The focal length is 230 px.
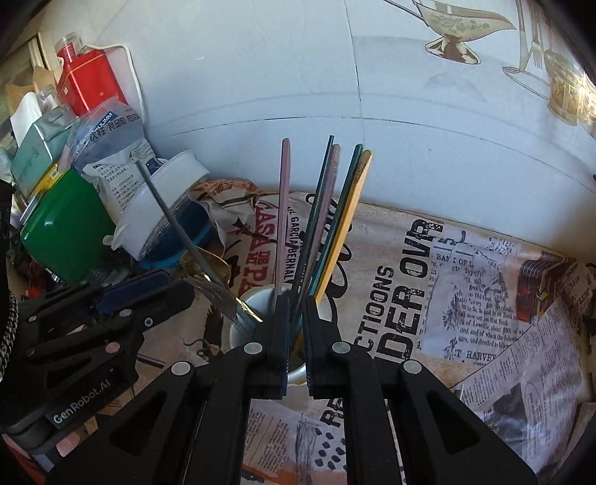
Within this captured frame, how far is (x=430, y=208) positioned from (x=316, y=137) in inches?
6.87

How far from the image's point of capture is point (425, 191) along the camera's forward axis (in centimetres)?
24.8

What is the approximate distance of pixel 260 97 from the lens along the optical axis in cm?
23.9

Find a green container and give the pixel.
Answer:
(64, 224)

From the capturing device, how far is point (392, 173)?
252mm

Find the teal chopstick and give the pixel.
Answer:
(337, 220)

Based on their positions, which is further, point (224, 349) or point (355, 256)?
point (355, 256)

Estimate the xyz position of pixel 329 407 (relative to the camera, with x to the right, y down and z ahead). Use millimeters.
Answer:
(41, 173, 201)

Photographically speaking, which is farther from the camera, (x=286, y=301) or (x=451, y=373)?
(x=451, y=373)

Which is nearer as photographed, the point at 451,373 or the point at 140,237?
the point at 451,373

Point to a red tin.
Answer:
(89,81)

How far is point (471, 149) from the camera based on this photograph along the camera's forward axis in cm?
17.4

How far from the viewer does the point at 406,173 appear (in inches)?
9.57

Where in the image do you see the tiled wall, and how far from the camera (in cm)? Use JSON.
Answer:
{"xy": [409, 111], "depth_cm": 18.3}

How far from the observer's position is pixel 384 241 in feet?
1.023

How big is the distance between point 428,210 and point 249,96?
0.275m

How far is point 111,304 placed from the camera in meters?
0.107

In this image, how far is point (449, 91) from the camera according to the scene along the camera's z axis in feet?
0.468

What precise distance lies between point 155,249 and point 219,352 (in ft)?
0.617

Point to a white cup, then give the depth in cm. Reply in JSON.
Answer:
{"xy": [262, 300], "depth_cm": 20.4}

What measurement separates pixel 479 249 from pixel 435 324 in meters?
0.134

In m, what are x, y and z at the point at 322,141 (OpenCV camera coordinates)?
(0.037, -0.129, 0.261)
